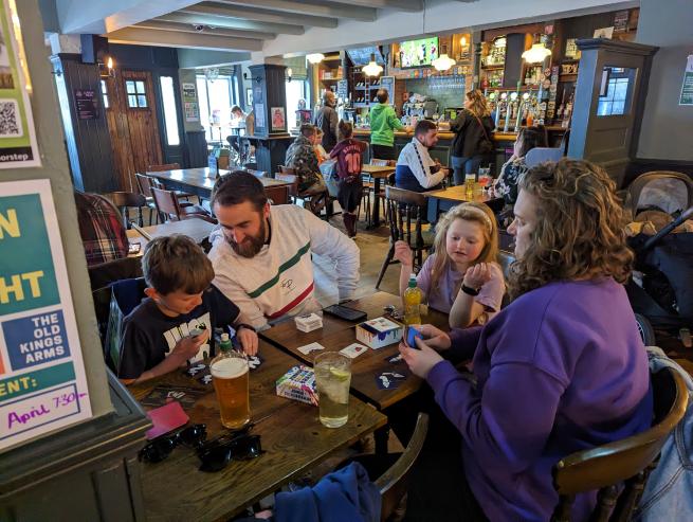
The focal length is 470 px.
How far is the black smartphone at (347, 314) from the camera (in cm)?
189.5
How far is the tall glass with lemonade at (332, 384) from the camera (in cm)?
122.6
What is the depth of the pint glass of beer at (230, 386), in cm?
121.3
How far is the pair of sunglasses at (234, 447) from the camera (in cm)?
111.2
